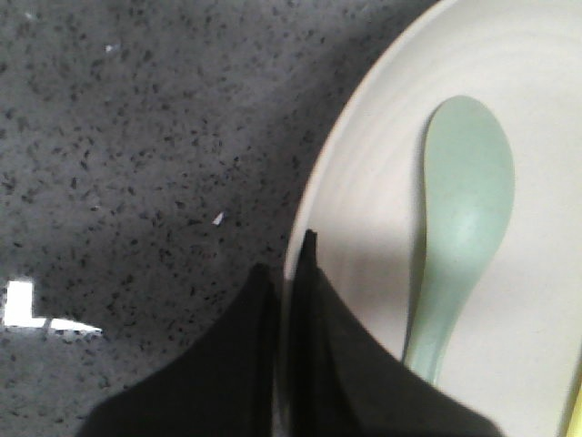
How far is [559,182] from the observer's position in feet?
0.600

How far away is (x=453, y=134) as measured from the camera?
165 mm

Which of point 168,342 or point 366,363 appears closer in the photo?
point 366,363

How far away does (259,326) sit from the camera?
9.0 centimetres

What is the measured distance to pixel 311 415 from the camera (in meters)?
0.076

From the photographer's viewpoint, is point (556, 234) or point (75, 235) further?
point (556, 234)

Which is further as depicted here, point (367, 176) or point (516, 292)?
point (516, 292)

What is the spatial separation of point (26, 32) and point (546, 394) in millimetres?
234

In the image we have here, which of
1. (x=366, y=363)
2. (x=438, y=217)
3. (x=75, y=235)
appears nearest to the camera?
(x=366, y=363)

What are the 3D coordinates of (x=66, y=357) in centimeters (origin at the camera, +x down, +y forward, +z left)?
(5.1, 14.4, 7.2)

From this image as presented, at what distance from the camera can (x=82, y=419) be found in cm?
14.5

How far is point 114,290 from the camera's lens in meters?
0.147

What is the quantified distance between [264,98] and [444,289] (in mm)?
98

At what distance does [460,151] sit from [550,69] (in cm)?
5.0

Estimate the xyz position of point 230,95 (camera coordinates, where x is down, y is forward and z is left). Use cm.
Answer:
(-3.6, 15.6, 2.1)

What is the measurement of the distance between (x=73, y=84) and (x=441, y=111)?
0.126m

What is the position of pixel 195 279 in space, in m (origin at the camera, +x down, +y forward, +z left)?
(0.028, 0.154, 0.033)

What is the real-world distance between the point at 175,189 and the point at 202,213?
12 millimetres

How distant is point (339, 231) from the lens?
0.150m

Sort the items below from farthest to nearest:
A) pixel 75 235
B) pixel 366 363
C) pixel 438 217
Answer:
pixel 438 217, pixel 75 235, pixel 366 363

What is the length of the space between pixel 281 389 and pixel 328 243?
5.0 centimetres

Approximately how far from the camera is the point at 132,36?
14.8cm

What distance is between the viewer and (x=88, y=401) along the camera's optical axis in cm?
14.6
